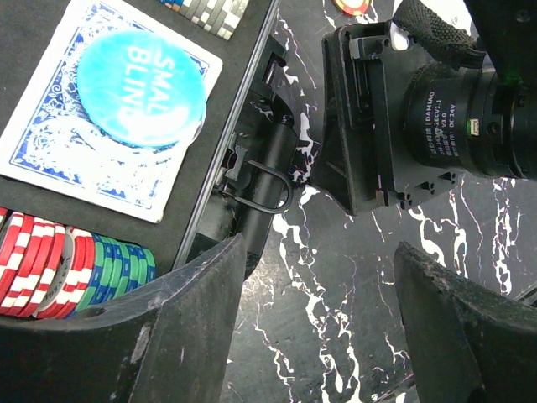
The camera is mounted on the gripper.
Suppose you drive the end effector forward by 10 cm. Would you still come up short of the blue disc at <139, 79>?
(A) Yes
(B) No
B

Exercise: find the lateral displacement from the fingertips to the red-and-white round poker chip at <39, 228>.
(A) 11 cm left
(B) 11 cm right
A

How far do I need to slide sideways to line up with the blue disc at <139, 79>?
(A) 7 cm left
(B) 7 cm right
A

